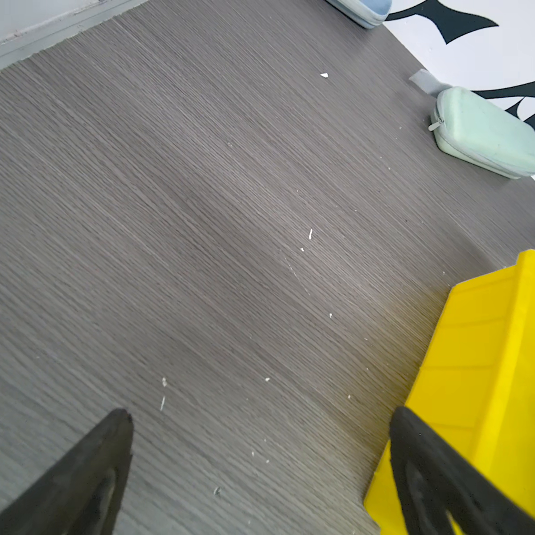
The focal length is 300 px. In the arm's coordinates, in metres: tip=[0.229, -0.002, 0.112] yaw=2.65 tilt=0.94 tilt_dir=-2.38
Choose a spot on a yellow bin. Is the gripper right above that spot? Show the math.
Yellow bin: pixel (530, 391)
Where the gripper would land: (183, 418)
Offset right in the image ≈ 0.341 m
Offset up in the image ≈ 0.013 m
Image right, in the arm's axes = (cos(yaw), sin(yaw)) = (cos(2.65), sin(2.65)) = (-0.882, 0.472)
Image up, in the arm's axes = (-sin(yaw), cos(yaw)) = (-0.472, -0.882)
Move = offset right · image right + offset up · image up = 0.341 · (-0.882, 0.472) + 0.013 · (-0.472, -0.882) = (-0.307, 0.149) m
Goal = tip + move = (0.229, -0.002) + (-0.307, 0.149) = (-0.078, 0.147) m
Distance to move = √((-0.307)² + 0.149²) = 0.341 m
Lined up (within 0.02 m)? 0.341 ≥ 0.02, so no
